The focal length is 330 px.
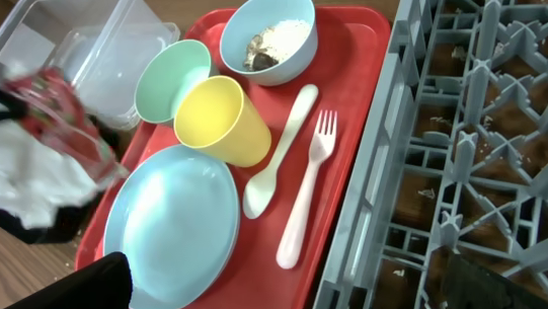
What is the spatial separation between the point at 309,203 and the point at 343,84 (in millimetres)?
135

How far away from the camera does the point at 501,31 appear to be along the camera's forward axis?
0.285 m

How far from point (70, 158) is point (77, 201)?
0.126ft

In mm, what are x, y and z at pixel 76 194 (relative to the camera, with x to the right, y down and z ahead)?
(-172, 34, 293)

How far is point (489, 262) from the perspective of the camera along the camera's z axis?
0.233 m

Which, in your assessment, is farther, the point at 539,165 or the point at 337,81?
the point at 337,81

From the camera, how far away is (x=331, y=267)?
0.635 ft

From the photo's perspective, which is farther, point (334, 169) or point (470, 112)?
point (334, 169)

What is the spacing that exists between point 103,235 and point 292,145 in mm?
272

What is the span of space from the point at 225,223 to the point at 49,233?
246 millimetres

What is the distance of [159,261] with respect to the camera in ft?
1.208

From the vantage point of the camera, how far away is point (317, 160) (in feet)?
1.061

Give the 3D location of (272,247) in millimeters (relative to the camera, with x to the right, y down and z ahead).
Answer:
(-1, 90, 318)

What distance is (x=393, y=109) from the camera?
9.84 inches

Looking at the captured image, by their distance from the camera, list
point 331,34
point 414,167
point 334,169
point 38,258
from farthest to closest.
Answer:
point 38,258
point 331,34
point 334,169
point 414,167

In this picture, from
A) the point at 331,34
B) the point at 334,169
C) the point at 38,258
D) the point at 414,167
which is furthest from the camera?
the point at 38,258

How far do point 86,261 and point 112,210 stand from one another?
7.6cm

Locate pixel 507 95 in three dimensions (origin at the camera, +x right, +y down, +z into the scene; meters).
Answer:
(0.192, -0.048, 0.259)

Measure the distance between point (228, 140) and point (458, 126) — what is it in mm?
200

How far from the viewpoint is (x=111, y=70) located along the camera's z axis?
437 mm

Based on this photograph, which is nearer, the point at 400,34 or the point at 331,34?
the point at 400,34

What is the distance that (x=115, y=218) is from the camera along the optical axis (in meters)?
0.407

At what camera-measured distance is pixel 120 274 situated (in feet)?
0.300
